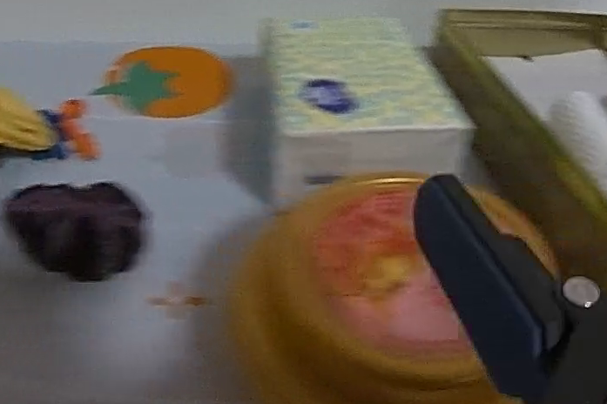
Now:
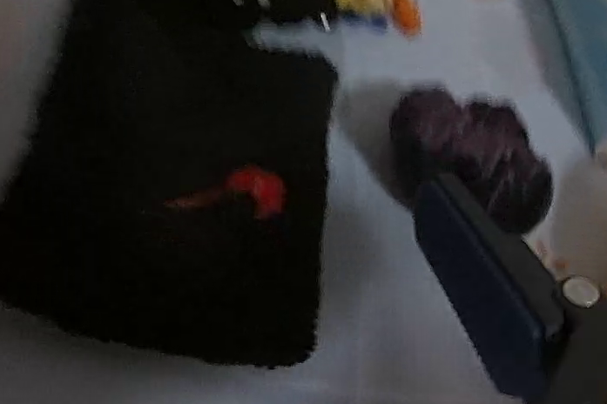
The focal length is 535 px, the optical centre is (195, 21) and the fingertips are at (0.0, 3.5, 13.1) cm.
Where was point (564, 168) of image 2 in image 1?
[222, 224]
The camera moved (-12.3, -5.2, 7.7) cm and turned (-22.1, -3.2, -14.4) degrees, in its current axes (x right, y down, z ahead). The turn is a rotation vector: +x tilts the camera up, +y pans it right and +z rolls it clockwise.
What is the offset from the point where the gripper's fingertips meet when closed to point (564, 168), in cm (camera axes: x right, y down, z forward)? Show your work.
Match in image 1: (222, 224)
Lens distortion: too large to triangulate
Depth ≈ 15.9 cm
Right of the camera ≈ 13.8 cm
Down from the camera ≈ 5.5 cm
From the fingertips = (right, down, depth) - fingertips = (13.8, 5.5, 15.9) - (0.0, 3.5, 13.1) = (13.8, 2.0, 2.8) cm
Between the fingers? no
